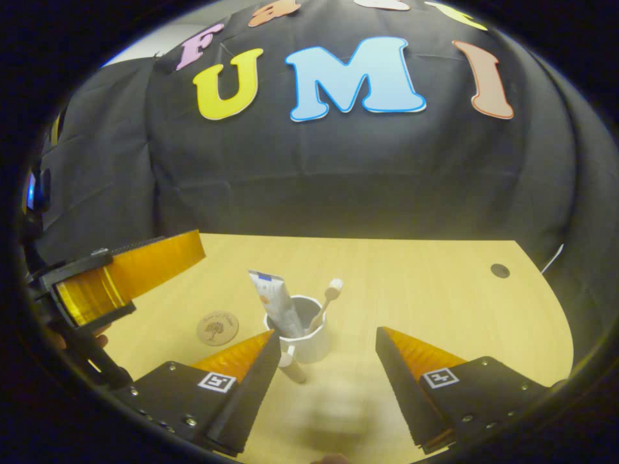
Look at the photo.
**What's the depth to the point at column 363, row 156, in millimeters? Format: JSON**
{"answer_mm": 485}

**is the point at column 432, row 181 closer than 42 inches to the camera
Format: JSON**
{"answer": true}

